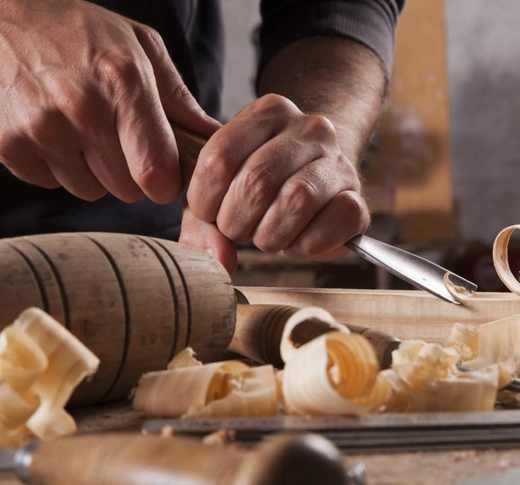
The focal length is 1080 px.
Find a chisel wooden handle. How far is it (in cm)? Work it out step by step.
Location: (185, 461)
Opposite edges: (33, 461), (339, 461)
Size in the image = 339 - 33 = 306 px
True size ≈ 11.1 cm
Depth = focal length · true size / size in the image = 1080 · 11.1 / 306 = 39.2 cm
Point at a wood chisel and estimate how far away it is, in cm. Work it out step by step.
Location: (359, 243)
Opposite edges: (172, 127), (472, 292)
Size in the image = √((472 - 172)² + (292 - 127)²) = 342 px
True size ≈ 20.4 cm
Depth = focal length · true size / size in the image = 1080 · 20.4 / 342 = 64.4 cm
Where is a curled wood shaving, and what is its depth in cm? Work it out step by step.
Location: (208, 391)
Opposite edges: (135, 394), (275, 387)
Size in the image = √((275 - 135)² + (394 - 387)²) = 140 px
True size ≈ 6.6 cm
Depth = focal length · true size / size in the image = 1080 · 6.6 / 140 = 50.9 cm
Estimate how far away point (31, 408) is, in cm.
47.5
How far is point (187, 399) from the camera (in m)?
0.50
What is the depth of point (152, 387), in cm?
51.0
